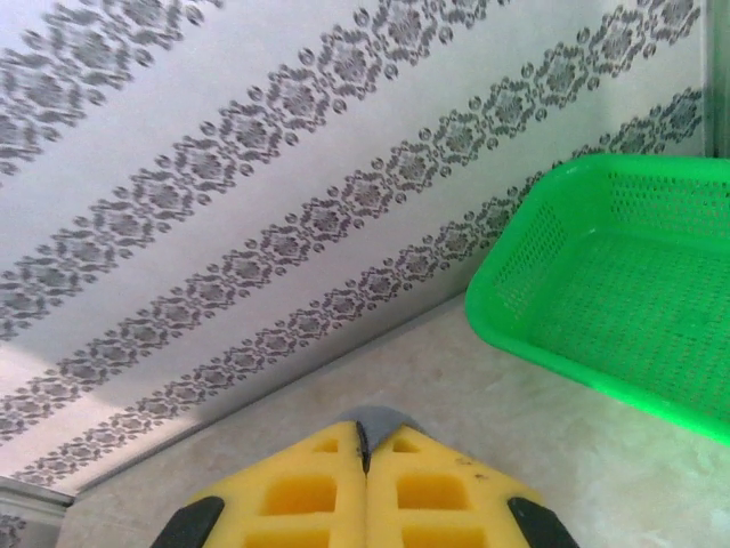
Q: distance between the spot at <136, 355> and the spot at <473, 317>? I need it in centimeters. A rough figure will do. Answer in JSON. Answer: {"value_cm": 47}
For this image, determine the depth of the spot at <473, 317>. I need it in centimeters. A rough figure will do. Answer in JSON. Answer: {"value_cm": 47}
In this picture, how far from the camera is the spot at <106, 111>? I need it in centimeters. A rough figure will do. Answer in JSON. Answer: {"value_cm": 41}
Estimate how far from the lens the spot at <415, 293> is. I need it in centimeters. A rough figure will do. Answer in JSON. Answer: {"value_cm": 64}
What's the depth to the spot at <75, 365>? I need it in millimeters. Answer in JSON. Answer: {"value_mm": 621}
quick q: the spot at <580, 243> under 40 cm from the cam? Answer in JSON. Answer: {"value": false}
